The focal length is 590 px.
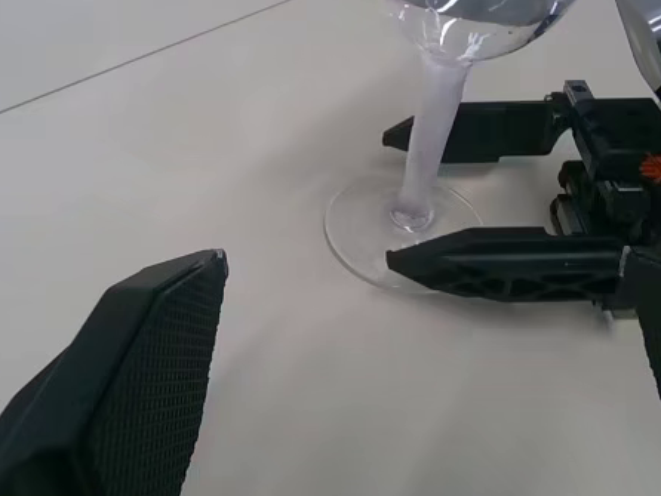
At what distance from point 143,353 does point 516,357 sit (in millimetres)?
153

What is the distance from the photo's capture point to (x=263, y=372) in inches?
7.40

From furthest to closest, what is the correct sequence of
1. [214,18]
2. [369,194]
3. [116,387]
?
[214,18]
[369,194]
[116,387]

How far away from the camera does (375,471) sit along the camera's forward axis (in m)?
0.169

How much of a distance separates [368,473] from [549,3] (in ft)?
0.448

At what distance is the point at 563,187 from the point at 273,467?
0.160 m

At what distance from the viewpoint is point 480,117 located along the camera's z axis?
243 millimetres

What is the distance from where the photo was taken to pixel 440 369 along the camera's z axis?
193 millimetres

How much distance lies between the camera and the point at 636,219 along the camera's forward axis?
18.6cm

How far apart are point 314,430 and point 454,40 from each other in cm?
11.9

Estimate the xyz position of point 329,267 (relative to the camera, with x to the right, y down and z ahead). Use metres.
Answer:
(0.000, 0.007, 0.221)

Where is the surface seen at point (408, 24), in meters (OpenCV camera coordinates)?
(0.022, -0.064, 0.164)

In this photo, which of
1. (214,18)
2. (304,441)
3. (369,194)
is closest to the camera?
(304,441)

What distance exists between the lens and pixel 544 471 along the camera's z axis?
17.2 centimetres

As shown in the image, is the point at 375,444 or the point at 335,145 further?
the point at 335,145

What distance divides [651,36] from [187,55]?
23.9 centimetres

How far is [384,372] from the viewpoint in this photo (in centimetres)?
19.1

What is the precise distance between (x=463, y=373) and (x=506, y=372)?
0.015 m

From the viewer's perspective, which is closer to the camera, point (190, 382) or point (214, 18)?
point (190, 382)

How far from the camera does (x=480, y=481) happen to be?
169 millimetres

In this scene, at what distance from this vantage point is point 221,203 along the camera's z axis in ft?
0.787

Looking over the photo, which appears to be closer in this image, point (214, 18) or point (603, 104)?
point (603, 104)

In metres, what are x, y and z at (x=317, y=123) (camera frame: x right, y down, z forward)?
(-0.005, -0.060, 0.283)
